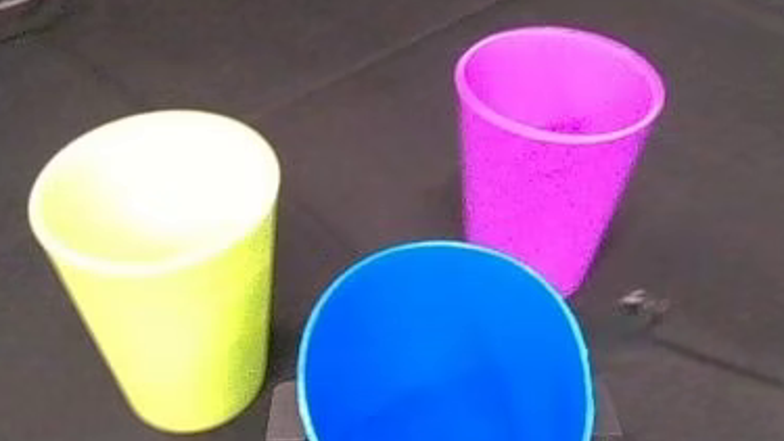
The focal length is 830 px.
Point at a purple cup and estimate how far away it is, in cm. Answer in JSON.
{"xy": [557, 151], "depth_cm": 23.6}
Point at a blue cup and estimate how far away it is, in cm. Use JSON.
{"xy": [442, 410], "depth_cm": 19.4}
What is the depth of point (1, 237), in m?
0.314
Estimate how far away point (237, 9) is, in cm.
45.6
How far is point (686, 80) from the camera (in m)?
0.408
